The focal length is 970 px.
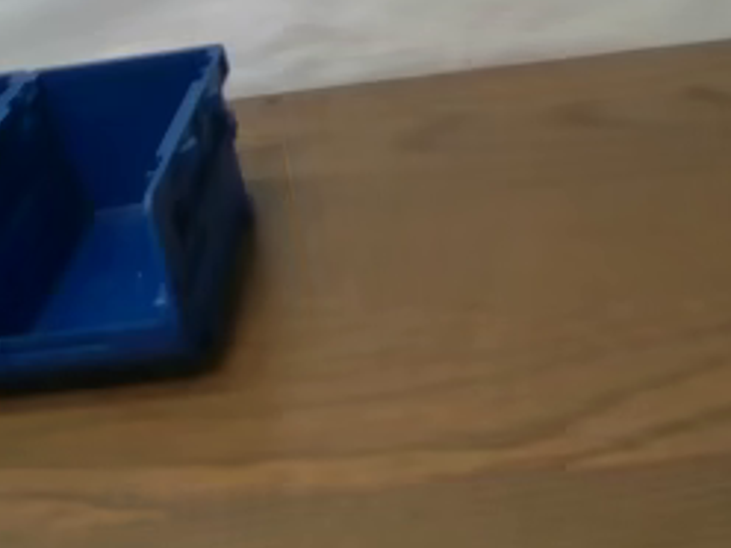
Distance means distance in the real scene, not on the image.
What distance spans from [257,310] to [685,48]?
32.5cm

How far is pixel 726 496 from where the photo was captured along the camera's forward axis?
0.978 feet

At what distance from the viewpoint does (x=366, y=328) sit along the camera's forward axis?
40.3 centimetres

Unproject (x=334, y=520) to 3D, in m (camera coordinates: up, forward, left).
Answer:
(-0.081, 0.321, 0.009)

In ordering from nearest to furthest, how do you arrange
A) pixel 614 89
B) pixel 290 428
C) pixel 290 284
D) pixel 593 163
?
pixel 290 428
pixel 290 284
pixel 593 163
pixel 614 89

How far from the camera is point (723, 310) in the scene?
0.372 metres

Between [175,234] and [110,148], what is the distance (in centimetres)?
14.1

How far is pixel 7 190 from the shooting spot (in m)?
0.434

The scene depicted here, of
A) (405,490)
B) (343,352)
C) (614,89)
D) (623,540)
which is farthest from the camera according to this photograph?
(614,89)

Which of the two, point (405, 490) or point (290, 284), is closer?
point (405, 490)

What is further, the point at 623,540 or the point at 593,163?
the point at 593,163

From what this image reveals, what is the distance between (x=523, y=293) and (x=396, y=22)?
9.21 inches

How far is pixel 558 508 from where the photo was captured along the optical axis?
0.307 metres

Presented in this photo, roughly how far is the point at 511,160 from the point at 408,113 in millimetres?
90

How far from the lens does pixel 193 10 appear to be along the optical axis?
1.890 feet

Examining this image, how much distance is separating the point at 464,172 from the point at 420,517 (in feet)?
0.748

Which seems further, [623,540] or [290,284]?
[290,284]

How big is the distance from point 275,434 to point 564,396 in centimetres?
10.7

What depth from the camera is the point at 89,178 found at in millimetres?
506

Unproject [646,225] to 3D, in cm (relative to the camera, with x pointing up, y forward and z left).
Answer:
(2.2, 43.0, -12.9)

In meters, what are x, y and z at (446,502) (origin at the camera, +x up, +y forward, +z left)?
(-0.076, 0.319, -0.028)

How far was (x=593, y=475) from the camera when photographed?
31.5 cm

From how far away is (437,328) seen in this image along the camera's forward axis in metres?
0.395
